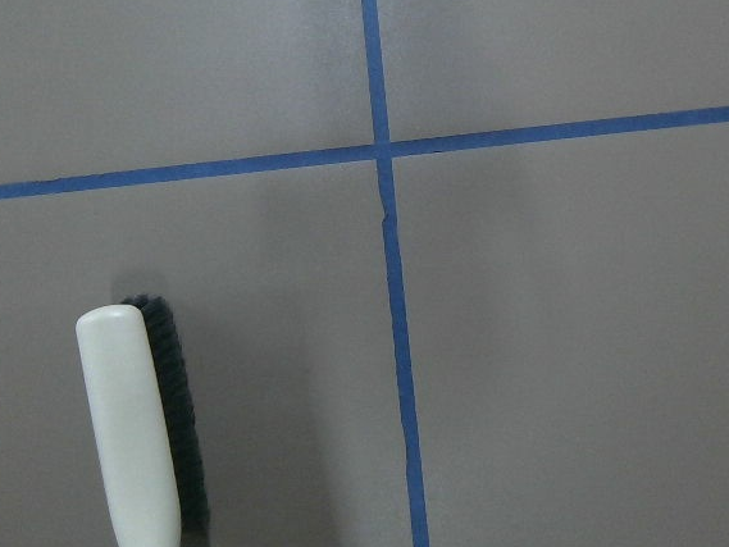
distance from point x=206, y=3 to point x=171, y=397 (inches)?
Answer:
10.4 inches
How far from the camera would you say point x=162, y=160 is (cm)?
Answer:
39.6 centimetres
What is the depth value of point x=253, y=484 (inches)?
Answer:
15.1 inches
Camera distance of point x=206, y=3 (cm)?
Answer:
39.9 centimetres
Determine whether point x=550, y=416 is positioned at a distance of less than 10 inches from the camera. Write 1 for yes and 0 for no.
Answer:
0
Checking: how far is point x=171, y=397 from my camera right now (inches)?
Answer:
15.3 inches
